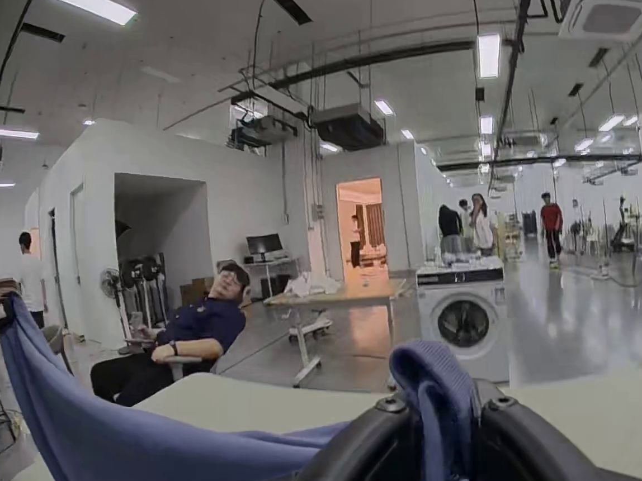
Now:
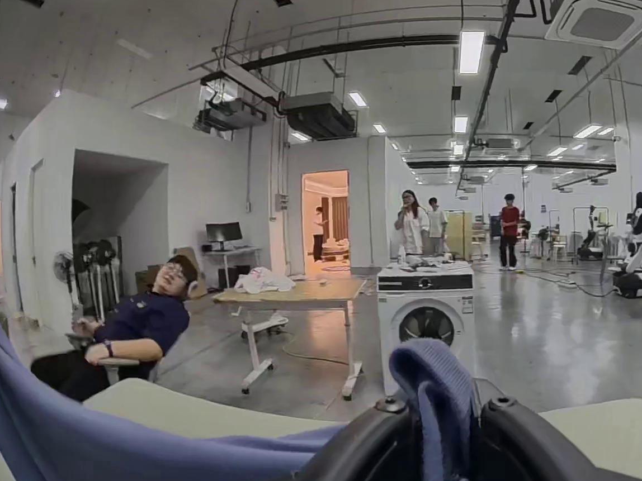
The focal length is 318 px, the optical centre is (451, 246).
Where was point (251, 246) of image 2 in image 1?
[291, 255]
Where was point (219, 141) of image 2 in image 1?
[253, 157]
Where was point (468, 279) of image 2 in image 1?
[500, 272]
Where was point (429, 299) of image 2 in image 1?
[464, 292]
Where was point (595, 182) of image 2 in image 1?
[625, 173]
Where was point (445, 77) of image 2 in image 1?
[467, 80]
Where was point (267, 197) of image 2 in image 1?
[304, 208]
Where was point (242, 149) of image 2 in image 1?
[276, 164]
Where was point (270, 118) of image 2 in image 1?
[302, 132]
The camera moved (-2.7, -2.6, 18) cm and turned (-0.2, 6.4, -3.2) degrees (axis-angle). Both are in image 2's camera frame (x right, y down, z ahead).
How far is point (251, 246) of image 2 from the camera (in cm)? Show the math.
Same point in image 1: (291, 255)
Lens distortion: too large to triangulate
Depth ~ 593.5 cm
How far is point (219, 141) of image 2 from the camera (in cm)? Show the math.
Same point in image 1: (253, 157)
Lens distortion: too large to triangulate
Depth ~ 515.4 cm
